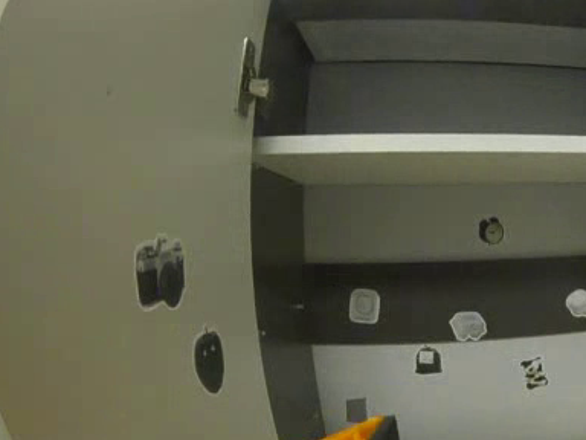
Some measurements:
Tell me the distance between point column 341, row 119 and the shoe cabinet at column 522, row 263. Give it in m.
0.306
What is the distance between the camera and the shoe cabinet at column 522, row 263? Give it in m.
0.541
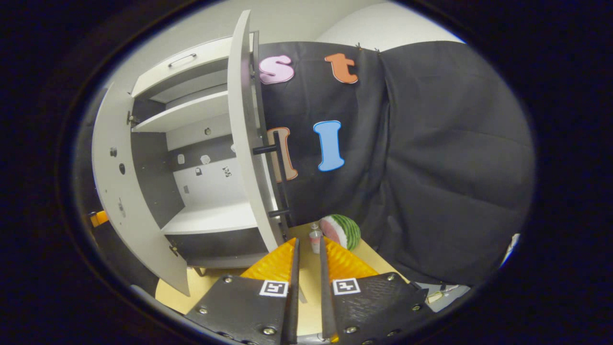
Tell me the distance between the small bottle at column 315, row 239 and point column 421, row 200. Give it in m.
0.460
What is the distance between the camera and the small bottle at column 315, row 239? Give it in m.
0.482
